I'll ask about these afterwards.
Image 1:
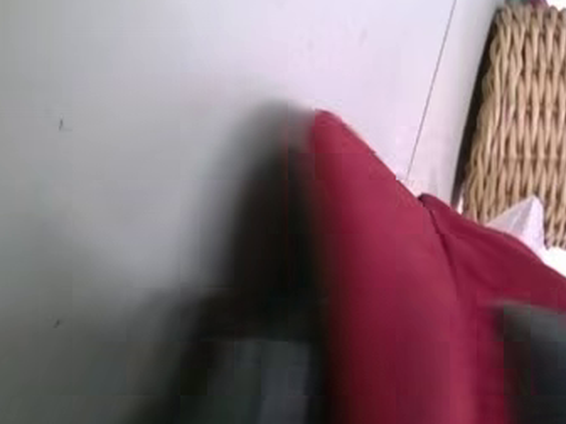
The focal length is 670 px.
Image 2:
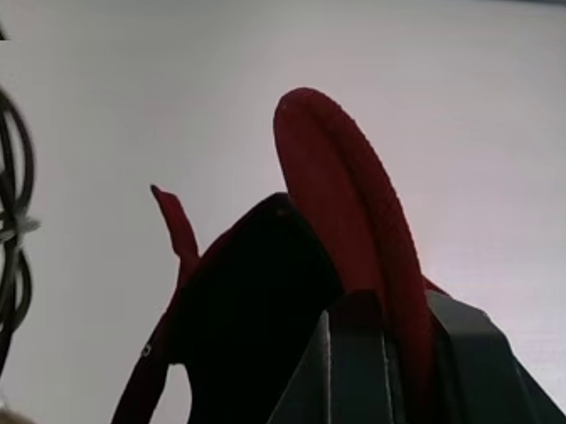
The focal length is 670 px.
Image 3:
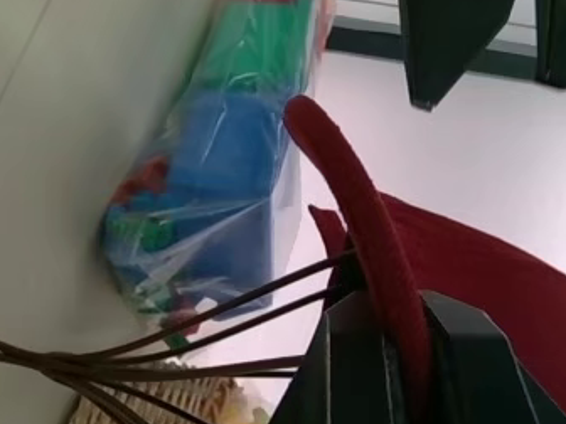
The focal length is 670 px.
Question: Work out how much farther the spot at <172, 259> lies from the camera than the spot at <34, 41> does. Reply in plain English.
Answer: Roughly 0.101m farther from the camera.

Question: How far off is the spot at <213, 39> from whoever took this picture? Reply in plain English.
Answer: Approximately 0.430m.

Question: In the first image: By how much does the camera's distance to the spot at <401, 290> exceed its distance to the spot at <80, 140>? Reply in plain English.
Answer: The spot at <401, 290> sits 0.024m further back.

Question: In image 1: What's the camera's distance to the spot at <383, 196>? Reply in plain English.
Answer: Roughly 0.104m from the viewpoint.

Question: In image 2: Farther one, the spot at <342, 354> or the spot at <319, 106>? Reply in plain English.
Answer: I think the spot at <319, 106>.

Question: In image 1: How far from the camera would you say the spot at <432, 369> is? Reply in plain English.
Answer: Somewhere near 0.089m.

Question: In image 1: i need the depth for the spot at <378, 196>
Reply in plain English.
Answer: Close to 0.102m.

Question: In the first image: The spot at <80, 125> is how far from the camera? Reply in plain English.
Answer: Estimated at 0.070m.

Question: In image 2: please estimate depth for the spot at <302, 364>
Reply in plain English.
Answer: Somewhere near 0.073m.

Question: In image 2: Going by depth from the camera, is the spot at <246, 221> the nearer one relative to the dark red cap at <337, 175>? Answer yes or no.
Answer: no

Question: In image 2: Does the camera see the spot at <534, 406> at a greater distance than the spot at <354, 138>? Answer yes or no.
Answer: no

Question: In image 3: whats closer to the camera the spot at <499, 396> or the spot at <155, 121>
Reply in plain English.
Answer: the spot at <499, 396>

